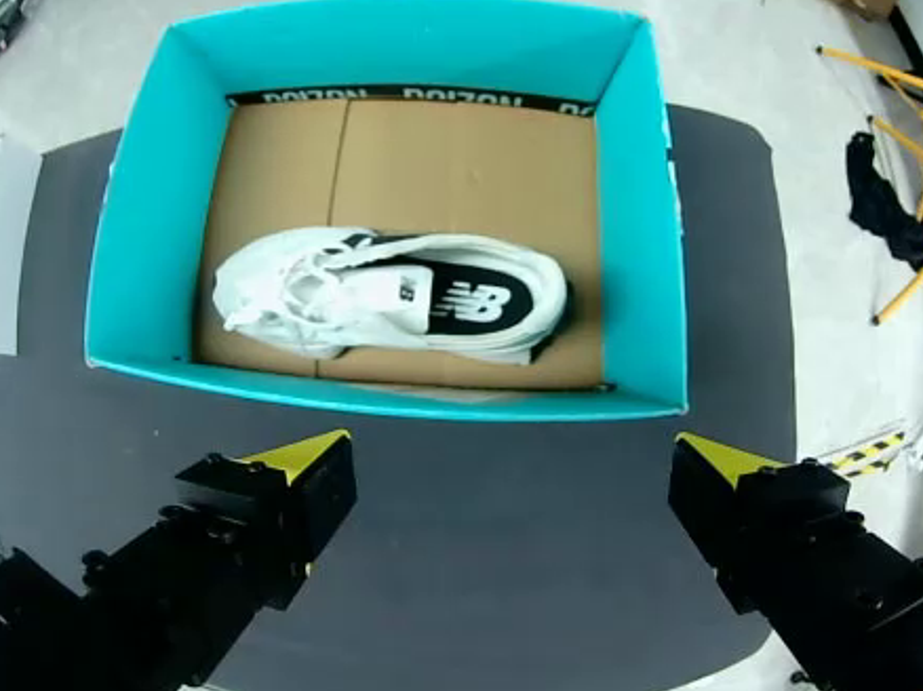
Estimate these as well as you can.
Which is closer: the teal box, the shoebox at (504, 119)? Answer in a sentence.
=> Looking at the teal box and the shoebox at (504, 119), what sits nearer the lens is the teal box.
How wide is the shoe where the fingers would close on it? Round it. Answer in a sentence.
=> The real-world width of the shoe is close to 0.08 metres.
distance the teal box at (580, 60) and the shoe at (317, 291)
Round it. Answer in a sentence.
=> Measured in 3D, the distance from the teal box at (580, 60) to the shoe at (317, 291) is 0.28 metres.
